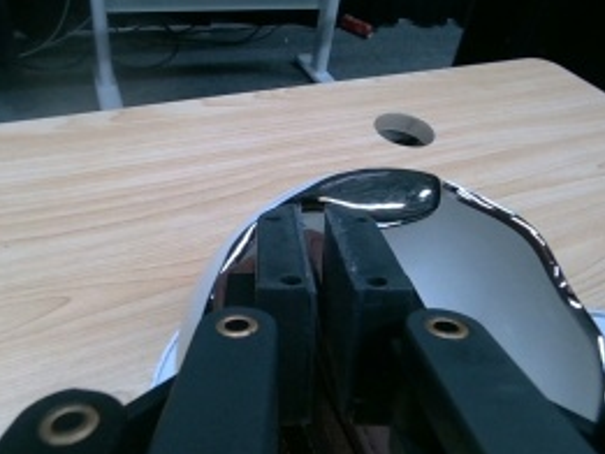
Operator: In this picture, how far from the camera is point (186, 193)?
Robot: 322 millimetres
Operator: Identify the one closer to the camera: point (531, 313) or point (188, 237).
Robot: Point (531, 313)
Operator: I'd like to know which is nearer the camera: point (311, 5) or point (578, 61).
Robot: Point (578, 61)
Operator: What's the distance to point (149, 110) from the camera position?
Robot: 385 millimetres
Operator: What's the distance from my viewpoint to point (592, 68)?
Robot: 1216 millimetres
